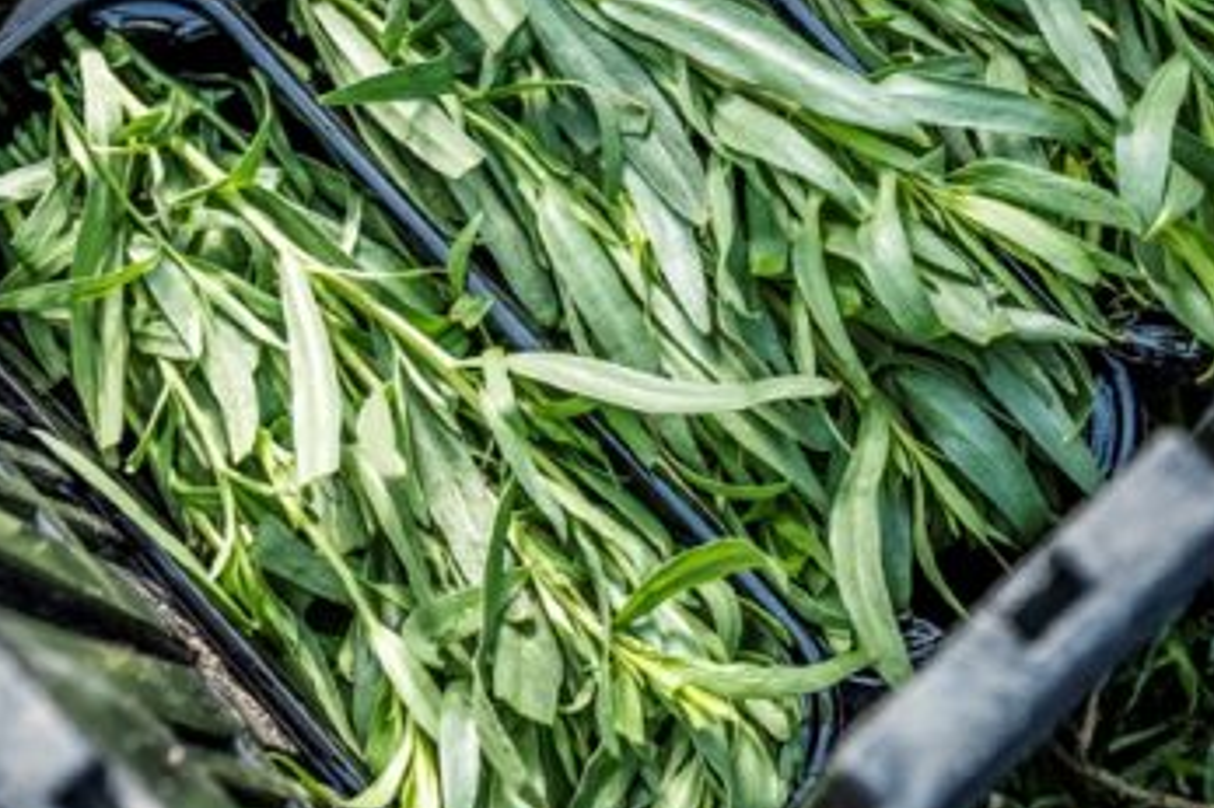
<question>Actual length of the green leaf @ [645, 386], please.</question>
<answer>~2.6 inches</answer>
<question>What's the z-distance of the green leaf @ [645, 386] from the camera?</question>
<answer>~23.3 inches</answer>
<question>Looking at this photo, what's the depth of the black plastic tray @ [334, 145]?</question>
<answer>~25.0 inches</answer>
